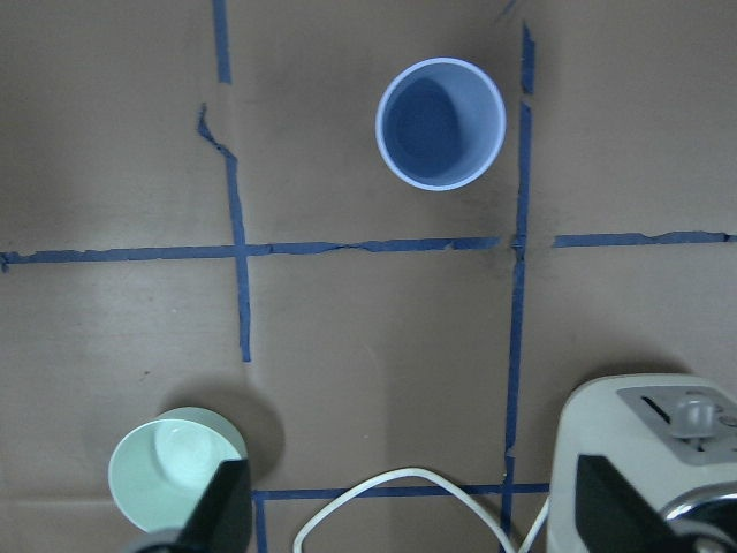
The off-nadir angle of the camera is 15°.
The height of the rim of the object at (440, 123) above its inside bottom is 9.9cm.
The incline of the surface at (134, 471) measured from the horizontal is 61°.
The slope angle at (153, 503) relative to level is 64°.
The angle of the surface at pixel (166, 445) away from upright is 89°.
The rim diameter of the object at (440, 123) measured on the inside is 7.3cm.
